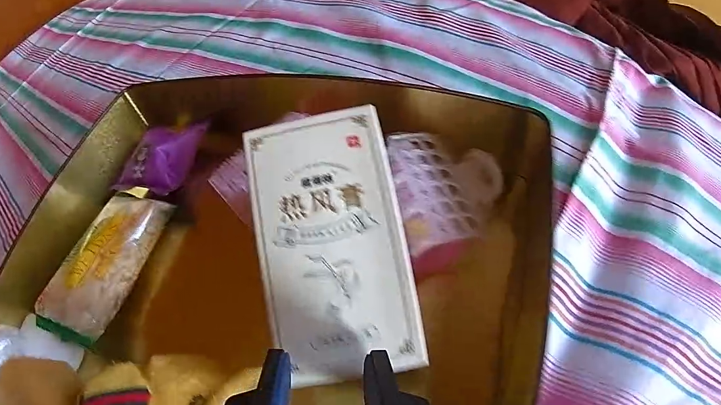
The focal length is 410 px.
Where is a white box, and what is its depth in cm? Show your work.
Pixel: (332, 243)
Opposite edges: (309, 117), (356, 378)
Span in the image = √((356 − 309)² + (378 − 117)²) = 265 px
Actual span ≈ 9.6 cm
Depth = focal length × actual span ÷ span in the image = 410 × 9.6 ÷ 265 = 14.9 cm
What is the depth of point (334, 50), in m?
0.29
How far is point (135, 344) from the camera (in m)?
0.21
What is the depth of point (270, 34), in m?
0.33
